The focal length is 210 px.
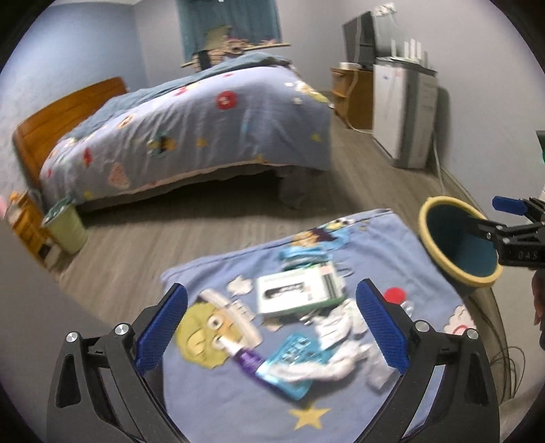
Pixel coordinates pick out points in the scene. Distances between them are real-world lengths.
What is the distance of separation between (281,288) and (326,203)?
1.958 ft

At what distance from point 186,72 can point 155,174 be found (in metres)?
2.846

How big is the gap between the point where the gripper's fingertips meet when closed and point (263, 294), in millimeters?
205

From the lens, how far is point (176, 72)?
2.414 meters

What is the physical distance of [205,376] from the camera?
0.244 m

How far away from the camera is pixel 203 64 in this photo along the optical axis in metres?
2.319

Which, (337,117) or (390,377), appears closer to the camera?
(390,377)

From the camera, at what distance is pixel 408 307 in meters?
0.275

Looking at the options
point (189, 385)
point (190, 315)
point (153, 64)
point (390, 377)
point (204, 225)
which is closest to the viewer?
point (390, 377)

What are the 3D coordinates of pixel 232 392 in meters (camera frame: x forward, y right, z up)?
(0.225, -0.059, -0.240)

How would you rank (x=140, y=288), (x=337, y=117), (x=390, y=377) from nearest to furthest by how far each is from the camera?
1. (x=390, y=377)
2. (x=140, y=288)
3. (x=337, y=117)

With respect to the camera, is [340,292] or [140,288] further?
[140,288]

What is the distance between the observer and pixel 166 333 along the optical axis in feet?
0.261

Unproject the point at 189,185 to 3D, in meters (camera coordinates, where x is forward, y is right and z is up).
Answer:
(1.095, -0.465, 0.220)

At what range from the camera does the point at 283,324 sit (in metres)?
0.301

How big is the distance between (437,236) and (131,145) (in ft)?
3.919

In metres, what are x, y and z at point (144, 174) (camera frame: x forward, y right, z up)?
(0.804, -0.585, 0.230)

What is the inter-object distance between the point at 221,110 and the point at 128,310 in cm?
79.6

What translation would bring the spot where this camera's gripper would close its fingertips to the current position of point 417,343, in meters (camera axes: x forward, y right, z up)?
(-0.075, 0.055, -0.010)

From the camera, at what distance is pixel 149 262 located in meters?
0.728

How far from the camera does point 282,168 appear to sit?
29.81 inches

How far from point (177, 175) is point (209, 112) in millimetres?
297

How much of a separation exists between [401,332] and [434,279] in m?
0.338

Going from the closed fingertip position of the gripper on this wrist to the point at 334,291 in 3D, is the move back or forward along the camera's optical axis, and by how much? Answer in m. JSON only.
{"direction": "forward", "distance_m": 0.167}

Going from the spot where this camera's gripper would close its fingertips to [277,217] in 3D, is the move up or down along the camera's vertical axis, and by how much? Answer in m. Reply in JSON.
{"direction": "up", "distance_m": 0.066}

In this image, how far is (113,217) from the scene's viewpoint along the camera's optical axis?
0.999 meters

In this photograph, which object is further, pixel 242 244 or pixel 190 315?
pixel 242 244
